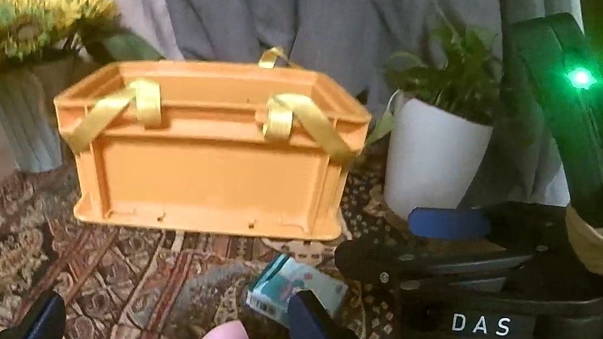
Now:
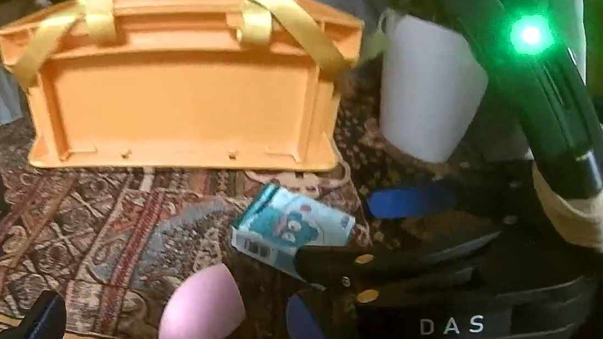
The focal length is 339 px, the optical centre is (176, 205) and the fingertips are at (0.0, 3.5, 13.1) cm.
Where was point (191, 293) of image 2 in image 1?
out of view
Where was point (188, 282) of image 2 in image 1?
[210, 331]
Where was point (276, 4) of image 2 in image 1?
[297, 104]
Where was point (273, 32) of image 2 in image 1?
[293, 128]
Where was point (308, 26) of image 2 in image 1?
[322, 124]
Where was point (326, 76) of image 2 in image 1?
[335, 162]
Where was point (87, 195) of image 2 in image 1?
[126, 251]
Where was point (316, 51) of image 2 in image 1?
[328, 144]
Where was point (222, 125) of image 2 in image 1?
[244, 199]
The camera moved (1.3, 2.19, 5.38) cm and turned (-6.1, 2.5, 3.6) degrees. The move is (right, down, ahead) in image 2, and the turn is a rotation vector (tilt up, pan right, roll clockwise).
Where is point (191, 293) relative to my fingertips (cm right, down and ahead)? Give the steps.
Same point in image 1: out of view, so can't triangulate
Estimated depth ≈ 16.5 cm
Right of the camera = (x − centre x) × depth ÷ focal length = (191 − 176) × 16.5 ÷ 339 = 0.7 cm
Down from the camera = (y − centre y) × depth ÷ focal length = (293 − 205) × 16.5 ÷ 339 = 4.3 cm
Offset = (right, down, depth) − fingertips = (0.7, 4.3, 16.5) − (0.0, 3.5, 13.1) = (0.7, 0.8, 3.4) cm
Between the fingers? no
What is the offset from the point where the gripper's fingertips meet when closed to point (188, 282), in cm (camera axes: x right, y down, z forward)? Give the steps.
Same point in image 1: (210, 331)
Lens distortion: too large to triangulate
Estimated depth ≈ 17.1 cm
Right of the camera = (x − centre x) × depth ÷ focal length = (188 − 176) × 17.1 ÷ 339 = 0.6 cm
Down from the camera = (y − centre y) × depth ÷ focal length = (282 − 205) × 17.1 ÷ 339 = 3.9 cm
Offset = (right, down, depth) − fingertips = (0.6, 3.9, 17.1) − (0.0, 3.5, 13.1) = (0.6, 0.4, 4.0) cm
Between the fingers? no
